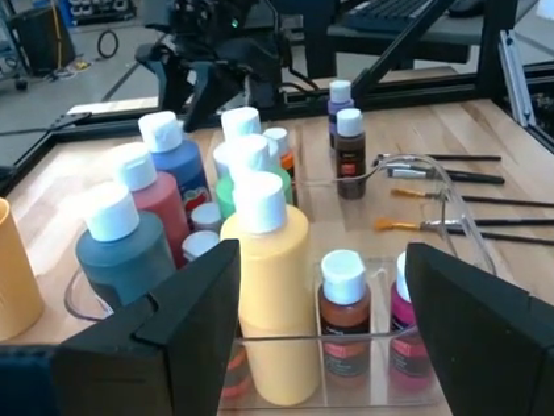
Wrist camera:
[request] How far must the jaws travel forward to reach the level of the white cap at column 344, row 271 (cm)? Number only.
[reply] 12.3
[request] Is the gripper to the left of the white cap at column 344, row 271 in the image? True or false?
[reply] true
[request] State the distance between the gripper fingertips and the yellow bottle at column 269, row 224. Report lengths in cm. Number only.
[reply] 11.3
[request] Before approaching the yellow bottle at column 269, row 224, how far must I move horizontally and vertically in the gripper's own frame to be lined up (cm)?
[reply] 1.9 to the left and 4.0 down
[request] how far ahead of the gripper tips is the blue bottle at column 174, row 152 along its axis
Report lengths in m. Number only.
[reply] 0.210
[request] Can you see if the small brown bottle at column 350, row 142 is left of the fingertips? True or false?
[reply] false
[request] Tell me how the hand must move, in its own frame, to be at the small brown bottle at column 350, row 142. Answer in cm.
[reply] 5.8 to the right, 5.9 down and 34.8 forward
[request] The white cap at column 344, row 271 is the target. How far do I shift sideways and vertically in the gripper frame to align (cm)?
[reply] 2.4 to the right and 7.9 down
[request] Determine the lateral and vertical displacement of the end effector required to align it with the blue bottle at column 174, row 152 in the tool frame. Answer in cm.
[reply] 9.4 to the left and 3.1 down
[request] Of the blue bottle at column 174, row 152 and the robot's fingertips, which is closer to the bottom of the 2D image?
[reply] the robot's fingertips
